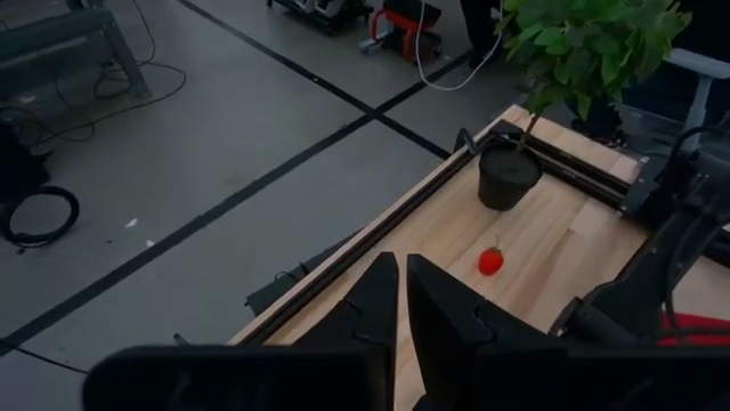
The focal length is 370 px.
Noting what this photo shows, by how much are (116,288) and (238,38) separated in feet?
7.697

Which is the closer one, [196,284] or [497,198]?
[497,198]

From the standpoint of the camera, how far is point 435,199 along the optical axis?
783mm

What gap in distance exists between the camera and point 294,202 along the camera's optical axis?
6.297 ft

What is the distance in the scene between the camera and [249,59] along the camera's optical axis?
2.872 m

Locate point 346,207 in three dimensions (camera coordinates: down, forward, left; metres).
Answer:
(-0.011, 1.906, 0.110)

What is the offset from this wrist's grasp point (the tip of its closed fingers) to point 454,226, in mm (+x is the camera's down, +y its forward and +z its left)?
(15, 627, -163)

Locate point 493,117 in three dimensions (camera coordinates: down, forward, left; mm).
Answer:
(-624, 2488, -849)

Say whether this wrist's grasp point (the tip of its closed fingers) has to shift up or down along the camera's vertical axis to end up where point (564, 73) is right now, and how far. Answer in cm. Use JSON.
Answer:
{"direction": "up", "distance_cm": 19.2}

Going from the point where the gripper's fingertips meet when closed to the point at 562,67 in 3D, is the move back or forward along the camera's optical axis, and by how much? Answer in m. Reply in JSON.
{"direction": "forward", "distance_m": 0.356}

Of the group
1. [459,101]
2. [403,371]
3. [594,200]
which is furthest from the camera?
[459,101]

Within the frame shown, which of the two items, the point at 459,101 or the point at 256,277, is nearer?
the point at 256,277

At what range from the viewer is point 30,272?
62.91 inches

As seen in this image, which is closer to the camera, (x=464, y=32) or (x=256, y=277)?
(x=256, y=277)

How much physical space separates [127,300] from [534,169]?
1.618 meters

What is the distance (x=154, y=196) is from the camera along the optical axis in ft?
6.257

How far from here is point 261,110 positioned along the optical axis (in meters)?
2.441

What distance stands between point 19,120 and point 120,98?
0.539m

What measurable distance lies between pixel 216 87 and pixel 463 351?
2903 mm

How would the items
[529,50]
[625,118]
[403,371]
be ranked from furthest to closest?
[625,118], [403,371], [529,50]

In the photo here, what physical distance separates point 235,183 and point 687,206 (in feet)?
6.340

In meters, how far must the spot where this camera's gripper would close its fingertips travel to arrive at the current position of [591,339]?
0.324

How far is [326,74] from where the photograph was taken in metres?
2.774

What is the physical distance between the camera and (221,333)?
56.92 inches

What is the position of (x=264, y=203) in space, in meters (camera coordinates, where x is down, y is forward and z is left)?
(-0.029, 1.905, 0.534)

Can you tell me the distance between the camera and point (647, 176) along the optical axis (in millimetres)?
803

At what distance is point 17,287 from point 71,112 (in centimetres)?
129.2
